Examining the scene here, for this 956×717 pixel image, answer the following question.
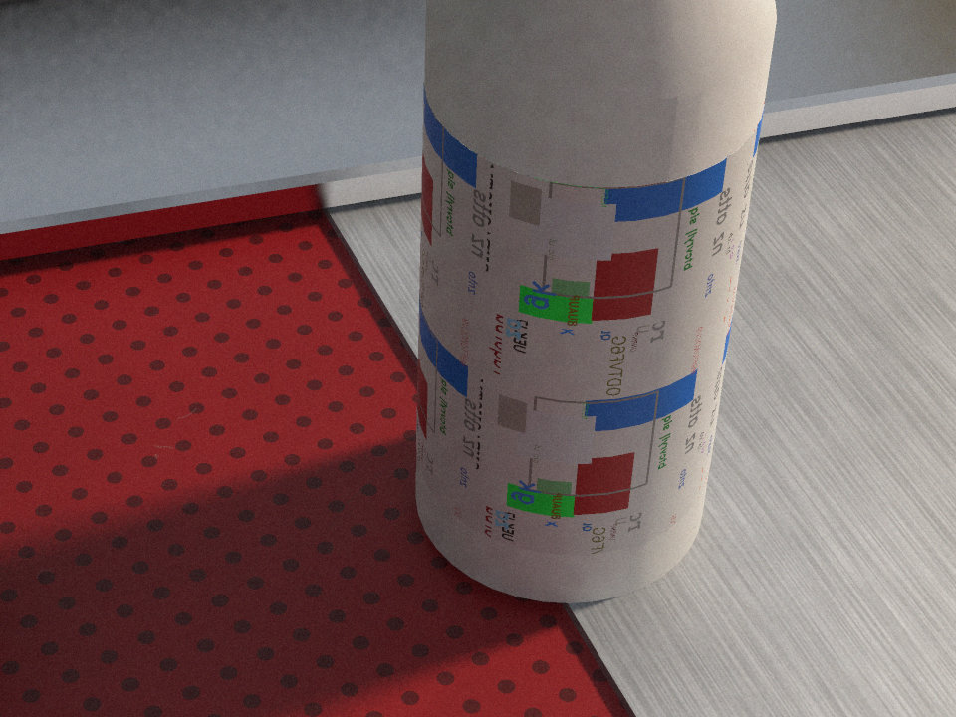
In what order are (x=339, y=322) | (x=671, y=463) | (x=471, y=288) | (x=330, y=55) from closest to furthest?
(x=471, y=288) → (x=671, y=463) → (x=339, y=322) → (x=330, y=55)

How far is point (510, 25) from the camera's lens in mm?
369

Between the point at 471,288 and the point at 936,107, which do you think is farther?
the point at 936,107

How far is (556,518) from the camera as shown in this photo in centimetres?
43.6

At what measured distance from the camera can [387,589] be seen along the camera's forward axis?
1.503ft

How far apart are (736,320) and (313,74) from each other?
13.4cm

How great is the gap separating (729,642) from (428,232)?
0.108 metres

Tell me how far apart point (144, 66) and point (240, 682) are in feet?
0.655

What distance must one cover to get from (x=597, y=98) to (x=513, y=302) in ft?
0.164

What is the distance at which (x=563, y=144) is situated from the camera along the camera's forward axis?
375 mm

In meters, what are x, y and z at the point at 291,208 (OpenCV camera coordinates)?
(-0.047, -0.038, 0.543)

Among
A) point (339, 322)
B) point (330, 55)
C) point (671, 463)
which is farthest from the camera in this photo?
point (330, 55)

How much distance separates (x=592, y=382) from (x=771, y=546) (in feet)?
0.259

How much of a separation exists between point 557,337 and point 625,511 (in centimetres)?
5.1

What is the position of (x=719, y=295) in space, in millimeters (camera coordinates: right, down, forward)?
(46, -12, 414)

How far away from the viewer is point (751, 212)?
55.4cm

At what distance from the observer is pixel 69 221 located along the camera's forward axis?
52.5 cm

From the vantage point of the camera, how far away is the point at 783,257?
0.541 meters

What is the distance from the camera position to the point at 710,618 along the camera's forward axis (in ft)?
1.481

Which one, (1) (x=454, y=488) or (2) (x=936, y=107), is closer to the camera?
(1) (x=454, y=488)

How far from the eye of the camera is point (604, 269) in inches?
15.44

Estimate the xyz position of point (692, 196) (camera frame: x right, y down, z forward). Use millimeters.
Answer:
(38, -29, 387)
